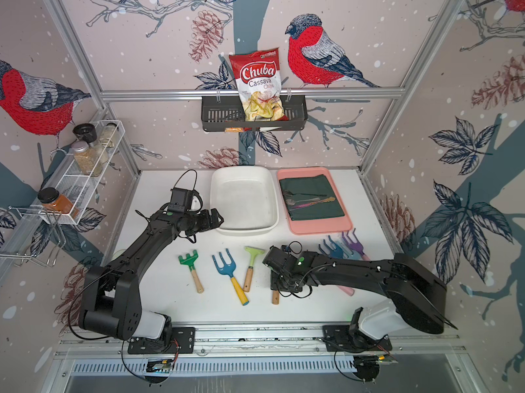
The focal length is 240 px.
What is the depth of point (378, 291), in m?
0.48
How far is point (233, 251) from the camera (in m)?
0.93
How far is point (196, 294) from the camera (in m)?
0.84
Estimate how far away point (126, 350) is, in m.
0.73
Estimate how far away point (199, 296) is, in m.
0.83
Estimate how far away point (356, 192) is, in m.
1.14
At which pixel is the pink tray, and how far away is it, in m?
(328, 225), 1.014 m
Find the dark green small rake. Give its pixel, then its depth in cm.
(189, 260), 92.0 cm
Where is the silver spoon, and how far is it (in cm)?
(290, 202), 106.9 cm
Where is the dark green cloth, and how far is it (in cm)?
(320, 185), 115.3 cm
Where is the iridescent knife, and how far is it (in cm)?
(331, 198), 110.0 cm
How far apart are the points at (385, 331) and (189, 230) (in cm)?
57.7
